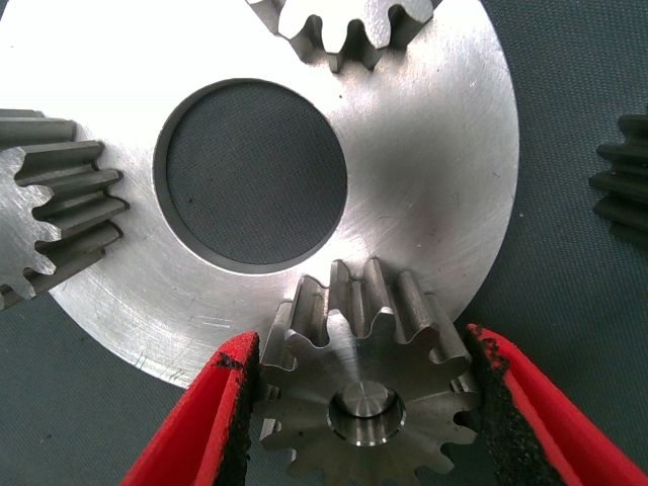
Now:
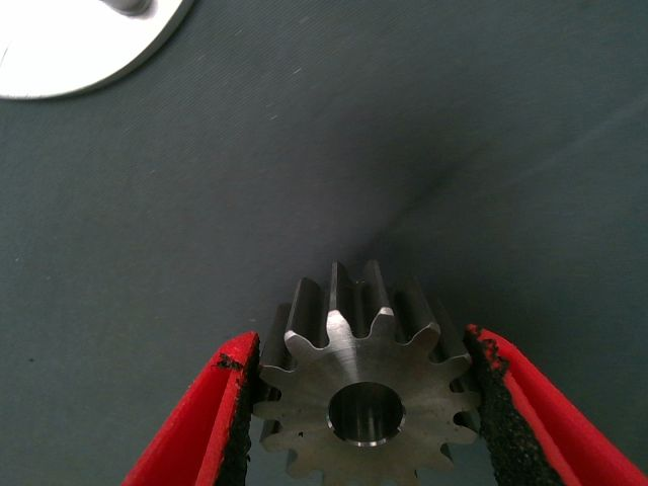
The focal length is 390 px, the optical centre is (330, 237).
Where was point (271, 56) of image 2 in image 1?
hidden
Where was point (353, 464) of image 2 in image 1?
moved
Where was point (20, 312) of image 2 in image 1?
out of view
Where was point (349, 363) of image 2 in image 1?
moved
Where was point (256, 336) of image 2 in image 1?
on the gripper
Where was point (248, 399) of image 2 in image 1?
on the gripper
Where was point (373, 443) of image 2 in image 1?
moved
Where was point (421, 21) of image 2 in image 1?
out of view
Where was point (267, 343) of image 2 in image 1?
on the gripper
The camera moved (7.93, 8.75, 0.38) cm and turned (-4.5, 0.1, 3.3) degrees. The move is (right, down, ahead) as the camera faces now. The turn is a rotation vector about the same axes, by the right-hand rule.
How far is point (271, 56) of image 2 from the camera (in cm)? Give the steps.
In image 1: hidden, so can't triangulate
Depth by eye ≈ 12.1 cm
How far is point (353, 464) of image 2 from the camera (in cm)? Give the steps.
In image 1: it moved, so can't triangulate
Depth by eye ≈ 8.4 cm
